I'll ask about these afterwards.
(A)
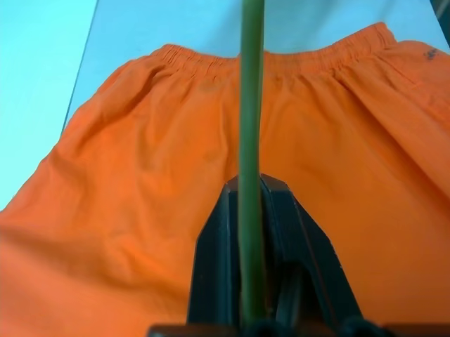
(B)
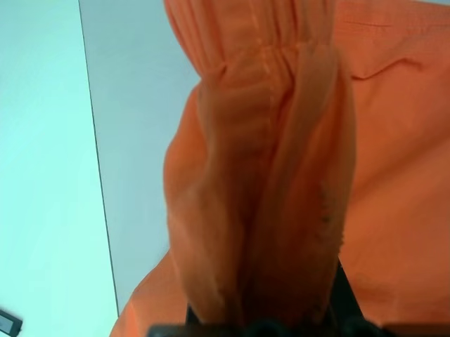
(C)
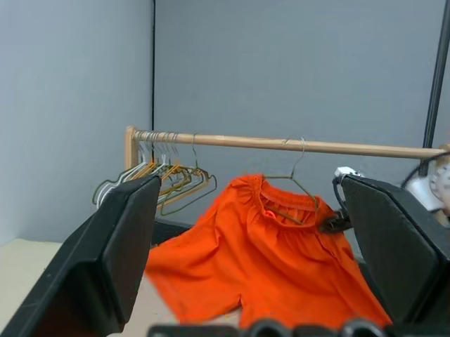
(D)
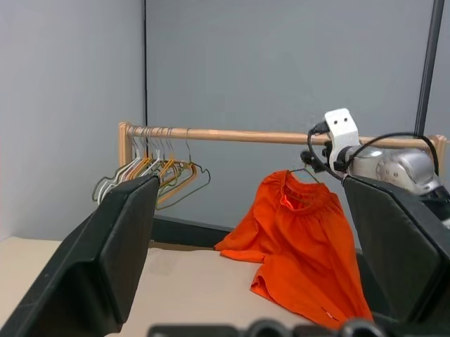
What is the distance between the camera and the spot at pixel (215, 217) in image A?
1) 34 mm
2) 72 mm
2

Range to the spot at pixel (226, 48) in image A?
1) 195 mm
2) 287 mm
2

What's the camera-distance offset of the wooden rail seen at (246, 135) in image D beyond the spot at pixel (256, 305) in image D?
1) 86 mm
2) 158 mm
2

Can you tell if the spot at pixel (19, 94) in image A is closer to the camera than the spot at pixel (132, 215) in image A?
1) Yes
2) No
2

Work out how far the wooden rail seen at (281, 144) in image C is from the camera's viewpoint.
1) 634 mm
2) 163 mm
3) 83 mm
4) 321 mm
1

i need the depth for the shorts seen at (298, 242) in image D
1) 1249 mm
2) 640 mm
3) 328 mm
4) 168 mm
2

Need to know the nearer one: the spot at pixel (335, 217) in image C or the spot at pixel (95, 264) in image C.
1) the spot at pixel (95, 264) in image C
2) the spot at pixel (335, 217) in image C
1

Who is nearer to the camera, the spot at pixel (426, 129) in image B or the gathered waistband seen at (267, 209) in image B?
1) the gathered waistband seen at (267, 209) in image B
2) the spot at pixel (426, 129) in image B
1

